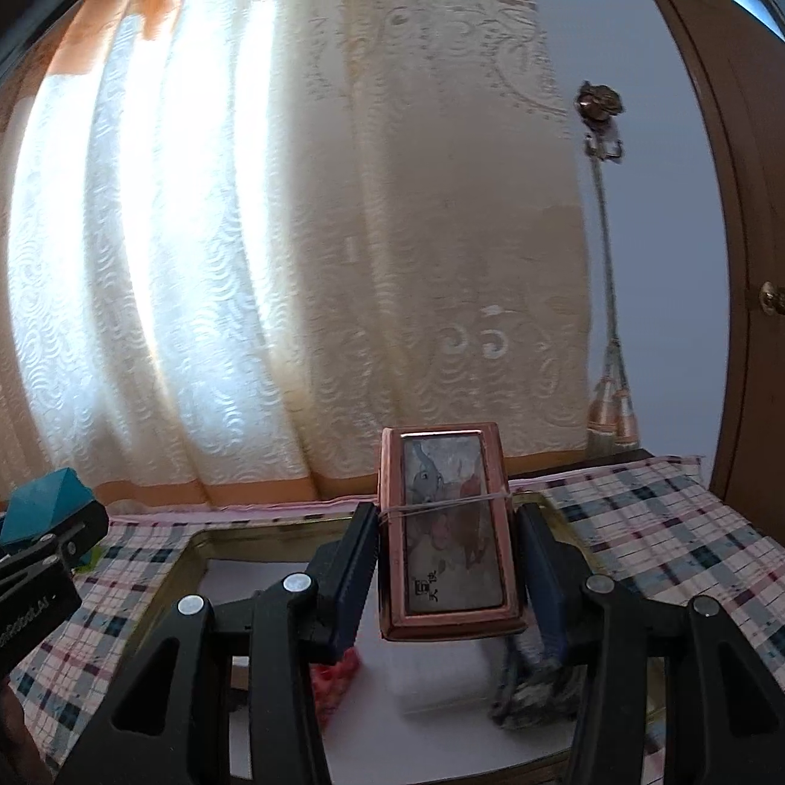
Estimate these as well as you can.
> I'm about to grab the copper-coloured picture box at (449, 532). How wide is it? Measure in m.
approx. 0.038m
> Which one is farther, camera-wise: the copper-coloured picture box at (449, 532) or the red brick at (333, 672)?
the red brick
